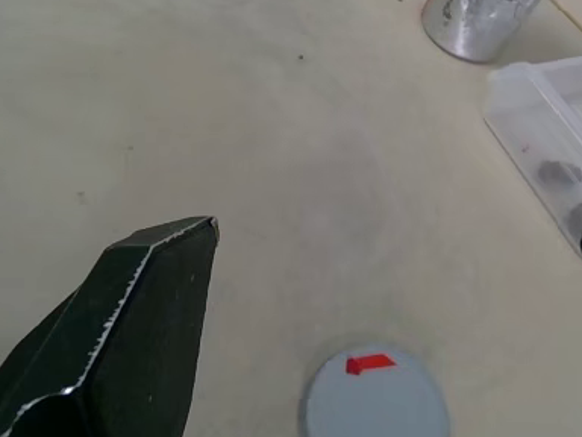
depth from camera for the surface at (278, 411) 19.2 centimeters
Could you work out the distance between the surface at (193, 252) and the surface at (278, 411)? 11.3 centimeters
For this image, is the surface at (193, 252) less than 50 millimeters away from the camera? Nope
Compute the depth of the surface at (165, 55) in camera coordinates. 26.4 centimeters
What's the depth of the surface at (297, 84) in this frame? 27.3 centimeters
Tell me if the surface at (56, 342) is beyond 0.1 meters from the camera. Nope
